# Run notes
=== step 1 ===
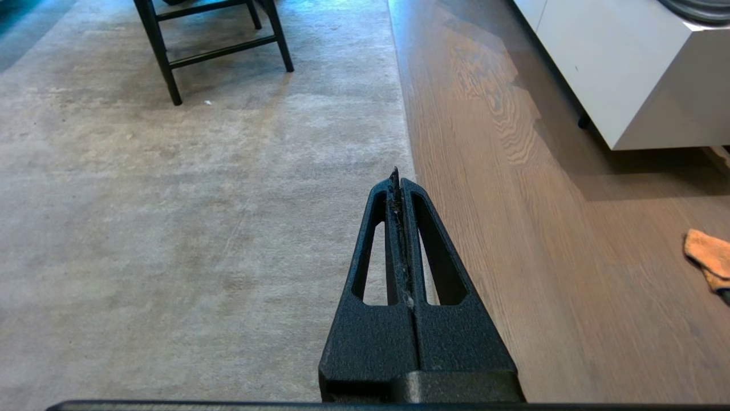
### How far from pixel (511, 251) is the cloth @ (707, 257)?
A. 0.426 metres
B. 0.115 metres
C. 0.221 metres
A

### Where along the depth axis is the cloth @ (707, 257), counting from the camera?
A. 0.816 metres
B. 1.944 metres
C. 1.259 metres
A

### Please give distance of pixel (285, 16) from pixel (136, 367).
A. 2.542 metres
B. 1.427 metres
B

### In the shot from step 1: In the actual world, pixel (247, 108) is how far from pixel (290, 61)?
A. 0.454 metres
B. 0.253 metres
B

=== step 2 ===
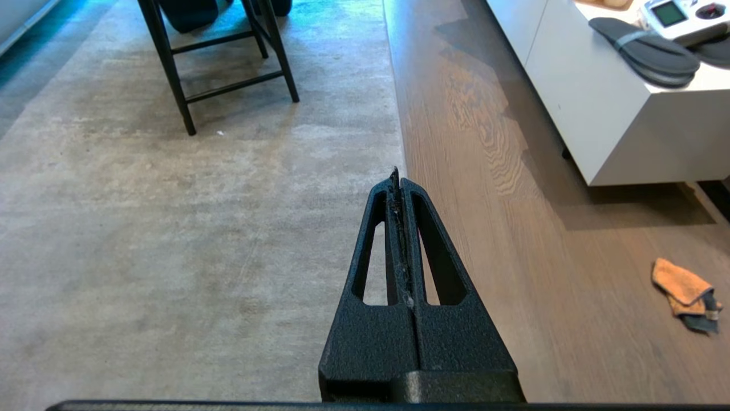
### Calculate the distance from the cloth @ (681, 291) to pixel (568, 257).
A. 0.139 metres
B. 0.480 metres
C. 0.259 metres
C

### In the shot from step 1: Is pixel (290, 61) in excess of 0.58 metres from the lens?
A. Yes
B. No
A

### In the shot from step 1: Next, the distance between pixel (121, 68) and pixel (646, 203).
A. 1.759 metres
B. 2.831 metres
A

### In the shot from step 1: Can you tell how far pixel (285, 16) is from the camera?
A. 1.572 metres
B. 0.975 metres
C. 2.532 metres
A

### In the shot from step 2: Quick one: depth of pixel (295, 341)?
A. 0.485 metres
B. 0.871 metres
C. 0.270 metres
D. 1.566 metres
B

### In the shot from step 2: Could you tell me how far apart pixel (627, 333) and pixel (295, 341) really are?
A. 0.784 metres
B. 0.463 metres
A

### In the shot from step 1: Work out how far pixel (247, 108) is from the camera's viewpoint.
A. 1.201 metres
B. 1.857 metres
A

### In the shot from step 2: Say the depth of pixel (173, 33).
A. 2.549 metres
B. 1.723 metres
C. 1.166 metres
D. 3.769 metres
B

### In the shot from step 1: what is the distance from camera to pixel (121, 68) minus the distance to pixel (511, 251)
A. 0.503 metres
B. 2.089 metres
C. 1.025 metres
A

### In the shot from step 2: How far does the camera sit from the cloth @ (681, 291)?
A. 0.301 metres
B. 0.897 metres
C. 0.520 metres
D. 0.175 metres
B

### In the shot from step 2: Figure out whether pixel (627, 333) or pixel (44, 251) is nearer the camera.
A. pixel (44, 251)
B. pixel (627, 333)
B

